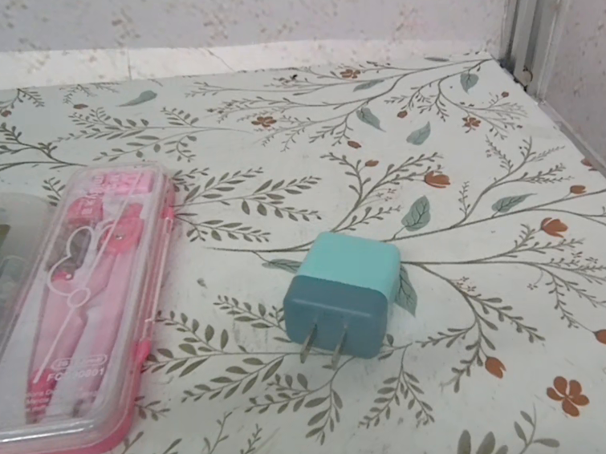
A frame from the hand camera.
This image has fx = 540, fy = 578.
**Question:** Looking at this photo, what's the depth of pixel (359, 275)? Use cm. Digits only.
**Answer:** 22.6

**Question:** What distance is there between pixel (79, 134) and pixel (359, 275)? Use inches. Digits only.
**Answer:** 9.3

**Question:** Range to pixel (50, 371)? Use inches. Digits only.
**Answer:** 8.9

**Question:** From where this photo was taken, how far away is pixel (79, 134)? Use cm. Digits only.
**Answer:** 38.2

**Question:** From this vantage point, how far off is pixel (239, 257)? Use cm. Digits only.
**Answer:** 28.2

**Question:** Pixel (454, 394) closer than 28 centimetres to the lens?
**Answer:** yep

